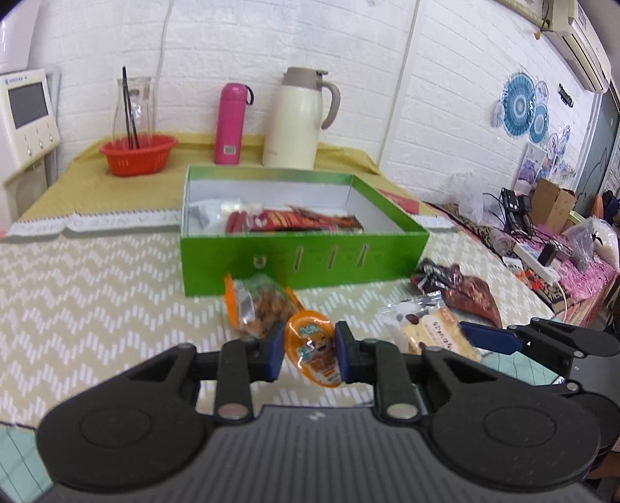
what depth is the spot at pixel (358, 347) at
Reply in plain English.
About 10.6 centimeters from the camera.
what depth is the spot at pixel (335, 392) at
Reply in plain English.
About 20.8 centimeters from the camera.
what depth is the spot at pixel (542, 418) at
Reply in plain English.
About 4.5 centimeters from the camera.
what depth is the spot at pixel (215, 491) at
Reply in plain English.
About 3.5 centimeters from the camera.
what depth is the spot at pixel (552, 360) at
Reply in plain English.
About 14.0 centimeters from the camera.
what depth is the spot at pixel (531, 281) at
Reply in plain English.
About 60.9 centimeters from the camera.
